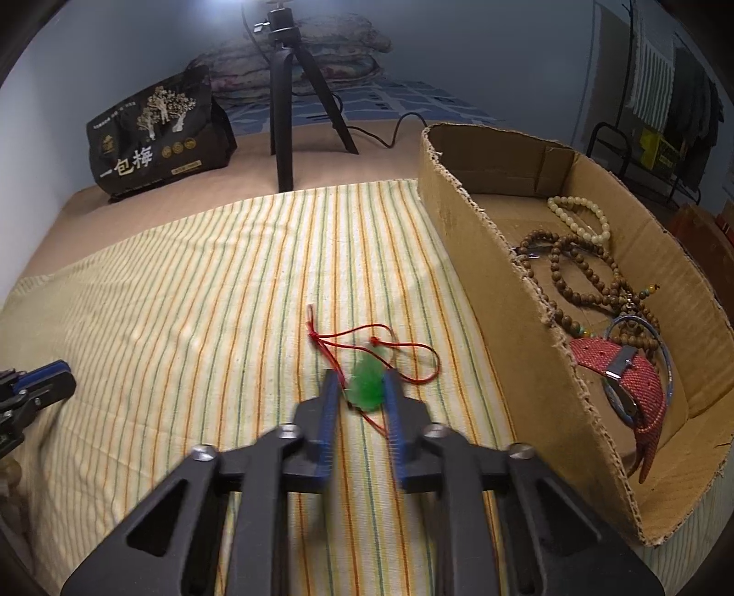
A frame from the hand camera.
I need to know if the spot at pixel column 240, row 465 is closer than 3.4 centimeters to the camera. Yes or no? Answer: No
